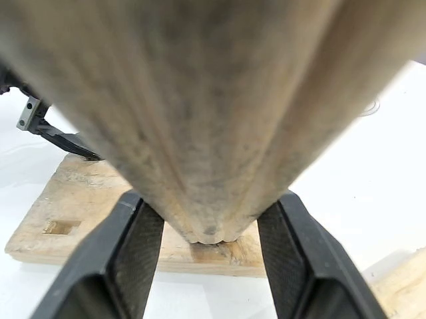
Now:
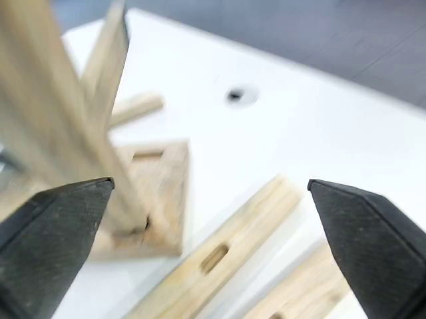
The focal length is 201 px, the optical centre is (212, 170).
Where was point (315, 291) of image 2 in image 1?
out of view
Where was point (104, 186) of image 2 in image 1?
on the gripper
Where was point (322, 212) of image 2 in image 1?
on the gripper
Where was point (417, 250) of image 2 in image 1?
on the gripper
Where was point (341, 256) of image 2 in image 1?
on the gripper
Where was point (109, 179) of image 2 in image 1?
on the gripper
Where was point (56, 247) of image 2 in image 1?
on the gripper
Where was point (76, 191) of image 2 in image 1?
on the gripper
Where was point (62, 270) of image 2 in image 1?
on the gripper
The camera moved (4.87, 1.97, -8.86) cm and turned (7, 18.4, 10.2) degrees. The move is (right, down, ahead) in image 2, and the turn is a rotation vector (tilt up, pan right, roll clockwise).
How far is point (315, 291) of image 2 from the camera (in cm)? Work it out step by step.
Same point in image 1: out of view, so can't triangulate
Depth ~ 15.9 cm
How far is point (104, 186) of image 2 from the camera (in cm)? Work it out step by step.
Same point in image 1: it moves with the camera, so can't triangulate
Depth ~ 9.3 cm
